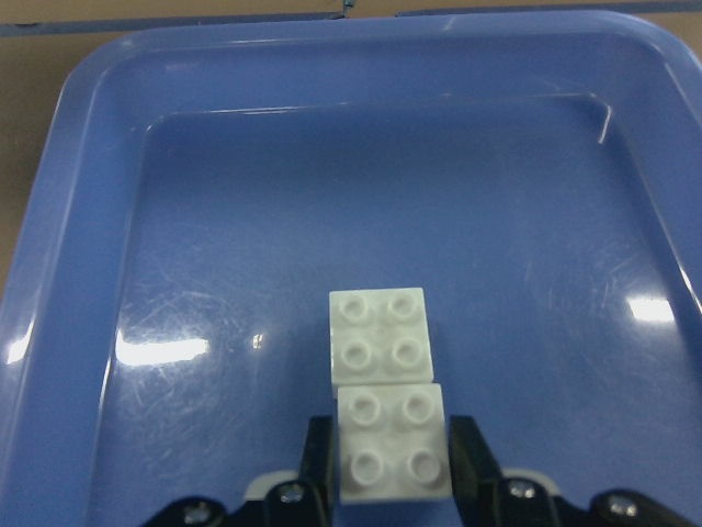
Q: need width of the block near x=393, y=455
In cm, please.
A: Close to 3.0 centimeters.
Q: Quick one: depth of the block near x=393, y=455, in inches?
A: 5.7 inches or so.
